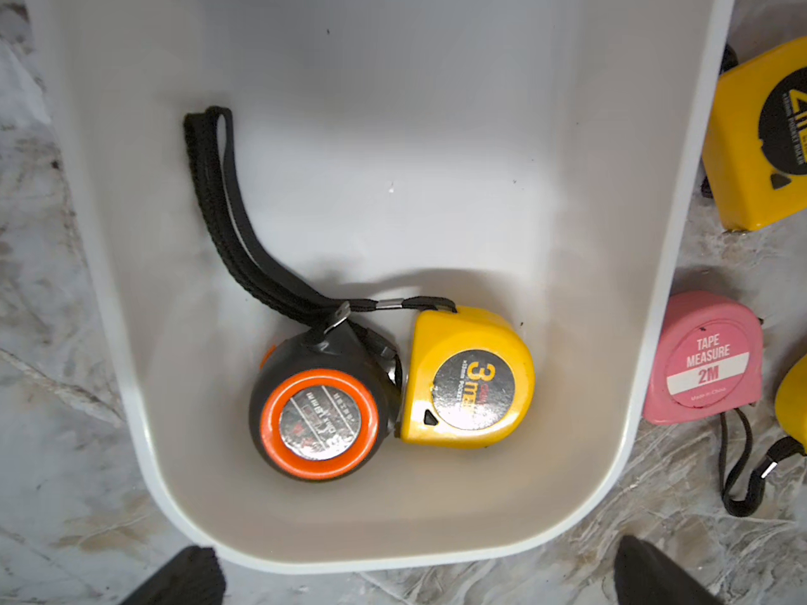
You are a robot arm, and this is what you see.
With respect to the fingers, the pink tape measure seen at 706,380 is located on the right.
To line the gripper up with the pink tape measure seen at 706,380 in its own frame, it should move 13.7 centimeters right and 2.7 centimeters down.
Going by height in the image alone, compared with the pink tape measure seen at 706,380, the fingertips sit lower.
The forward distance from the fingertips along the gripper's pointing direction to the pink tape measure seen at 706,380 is 10.8 centimeters.
